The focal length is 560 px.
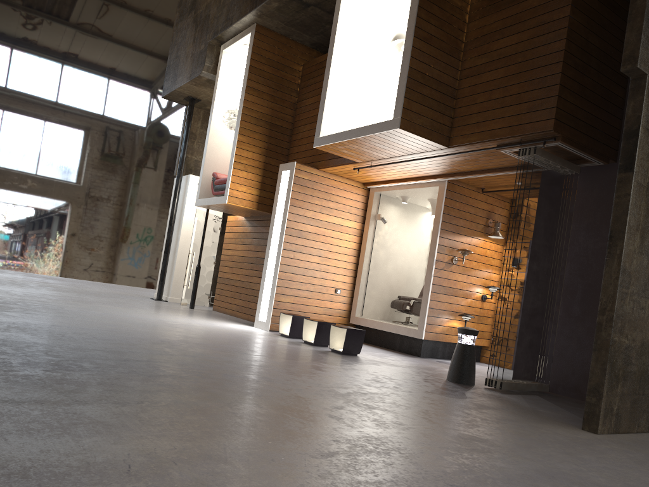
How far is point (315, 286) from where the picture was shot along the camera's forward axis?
1051 centimetres

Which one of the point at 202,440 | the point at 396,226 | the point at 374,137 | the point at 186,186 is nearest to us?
the point at 202,440

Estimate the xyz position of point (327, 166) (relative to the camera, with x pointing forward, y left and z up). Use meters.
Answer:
(10.11, -0.06, 1.89)

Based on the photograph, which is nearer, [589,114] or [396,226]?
[589,114]

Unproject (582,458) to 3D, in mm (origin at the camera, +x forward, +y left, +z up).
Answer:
(3888, -1785, -1292)

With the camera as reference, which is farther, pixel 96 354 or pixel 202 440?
pixel 96 354

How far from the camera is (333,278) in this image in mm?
10740

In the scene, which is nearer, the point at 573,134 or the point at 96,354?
the point at 96,354

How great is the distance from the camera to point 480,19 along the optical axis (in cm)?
756

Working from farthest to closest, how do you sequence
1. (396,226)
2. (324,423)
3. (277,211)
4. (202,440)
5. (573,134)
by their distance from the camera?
(396,226), (277,211), (573,134), (324,423), (202,440)

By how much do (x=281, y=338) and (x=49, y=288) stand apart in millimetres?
5978

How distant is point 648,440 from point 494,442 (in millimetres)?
2012

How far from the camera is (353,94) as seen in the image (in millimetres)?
9021

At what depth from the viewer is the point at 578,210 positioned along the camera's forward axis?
7.52m

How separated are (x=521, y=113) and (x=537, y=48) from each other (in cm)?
79

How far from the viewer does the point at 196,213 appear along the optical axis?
43.5ft

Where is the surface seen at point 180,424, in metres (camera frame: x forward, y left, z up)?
(3.16, 0.81, -0.86)

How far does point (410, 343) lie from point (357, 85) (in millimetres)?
4427

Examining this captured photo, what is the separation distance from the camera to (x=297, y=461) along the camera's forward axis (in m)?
2.81

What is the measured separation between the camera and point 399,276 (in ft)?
37.5

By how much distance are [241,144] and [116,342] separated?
5.86 m

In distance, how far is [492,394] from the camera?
635 centimetres

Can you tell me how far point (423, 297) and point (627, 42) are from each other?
5178 mm
